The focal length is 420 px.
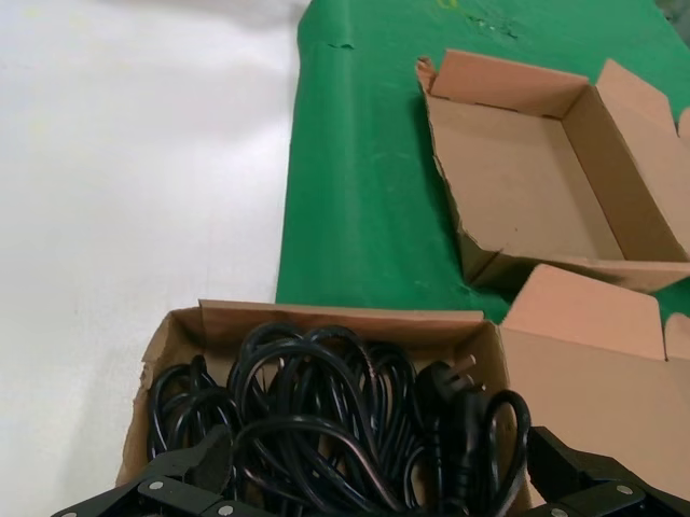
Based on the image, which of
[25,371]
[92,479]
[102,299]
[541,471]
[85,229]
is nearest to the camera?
[541,471]

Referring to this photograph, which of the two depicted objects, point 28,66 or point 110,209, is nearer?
point 110,209

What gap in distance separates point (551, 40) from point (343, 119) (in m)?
0.418

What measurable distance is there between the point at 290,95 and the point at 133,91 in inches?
5.87

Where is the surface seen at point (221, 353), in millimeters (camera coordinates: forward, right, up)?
(272, -81, -60)

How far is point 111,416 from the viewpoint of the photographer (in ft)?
0.825

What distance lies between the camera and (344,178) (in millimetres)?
356

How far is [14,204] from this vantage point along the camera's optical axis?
1.013 ft

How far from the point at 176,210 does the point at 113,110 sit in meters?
0.126

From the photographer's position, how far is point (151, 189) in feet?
1.118

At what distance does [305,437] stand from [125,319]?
168 mm

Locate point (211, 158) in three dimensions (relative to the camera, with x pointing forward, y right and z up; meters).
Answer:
(0.370, -0.119, 0.090)

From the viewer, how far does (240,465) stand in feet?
0.613

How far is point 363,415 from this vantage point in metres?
0.198

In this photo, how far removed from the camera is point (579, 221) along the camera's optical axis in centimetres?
41.9

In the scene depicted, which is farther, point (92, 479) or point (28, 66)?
point (28, 66)

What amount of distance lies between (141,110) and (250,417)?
318 millimetres

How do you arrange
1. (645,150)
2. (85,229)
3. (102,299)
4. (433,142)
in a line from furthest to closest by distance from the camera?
(645,150) > (433,142) > (85,229) > (102,299)

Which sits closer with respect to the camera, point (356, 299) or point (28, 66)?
point (356, 299)

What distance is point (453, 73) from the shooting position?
448mm

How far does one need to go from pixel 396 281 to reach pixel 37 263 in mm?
257

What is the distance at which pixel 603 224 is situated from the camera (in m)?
0.425

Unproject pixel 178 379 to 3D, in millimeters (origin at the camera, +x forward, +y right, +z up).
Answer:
(240, -96, -68)
